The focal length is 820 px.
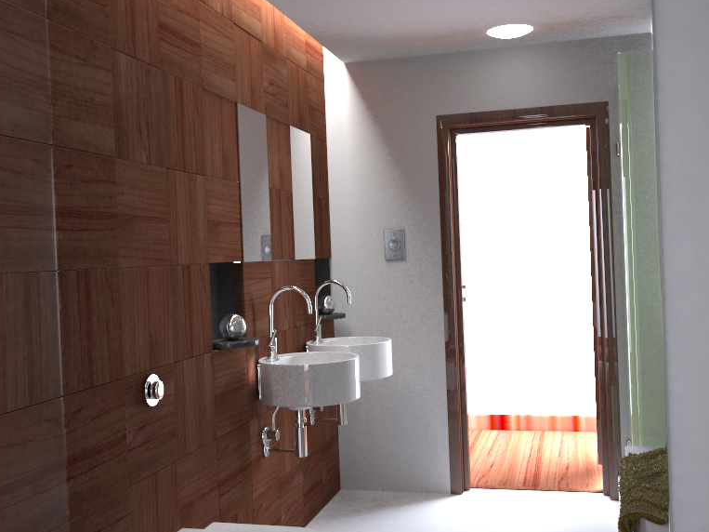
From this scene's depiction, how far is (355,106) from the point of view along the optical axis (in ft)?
6.15

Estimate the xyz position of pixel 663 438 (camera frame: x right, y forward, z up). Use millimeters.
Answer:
(644, 1723, -359)

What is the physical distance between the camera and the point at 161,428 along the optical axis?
6.62ft

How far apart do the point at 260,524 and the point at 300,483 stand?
15cm

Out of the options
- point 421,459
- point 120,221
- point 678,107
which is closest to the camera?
point 678,107

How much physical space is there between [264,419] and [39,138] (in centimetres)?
88

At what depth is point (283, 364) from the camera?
1.93m

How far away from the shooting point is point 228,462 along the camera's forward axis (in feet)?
6.47

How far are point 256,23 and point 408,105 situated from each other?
16.5 inches

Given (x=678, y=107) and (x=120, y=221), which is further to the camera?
(x=120, y=221)

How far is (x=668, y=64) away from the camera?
172 cm

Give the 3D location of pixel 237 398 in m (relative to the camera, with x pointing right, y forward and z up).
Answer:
(-0.28, 1.96, -0.32)

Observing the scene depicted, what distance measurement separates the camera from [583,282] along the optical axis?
1.76m

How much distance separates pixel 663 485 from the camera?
172 centimetres

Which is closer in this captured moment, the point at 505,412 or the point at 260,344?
the point at 505,412

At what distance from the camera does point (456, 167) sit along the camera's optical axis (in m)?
1.82

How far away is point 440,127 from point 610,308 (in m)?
0.53

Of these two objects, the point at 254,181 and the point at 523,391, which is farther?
the point at 254,181

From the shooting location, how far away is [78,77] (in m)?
2.05

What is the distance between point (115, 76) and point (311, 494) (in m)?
1.12

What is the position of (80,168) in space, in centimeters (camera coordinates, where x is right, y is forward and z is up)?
(-69, 206, 24)

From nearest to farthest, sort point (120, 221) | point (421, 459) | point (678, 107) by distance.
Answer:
point (678, 107) → point (421, 459) → point (120, 221)

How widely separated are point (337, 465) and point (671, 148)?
1010 millimetres
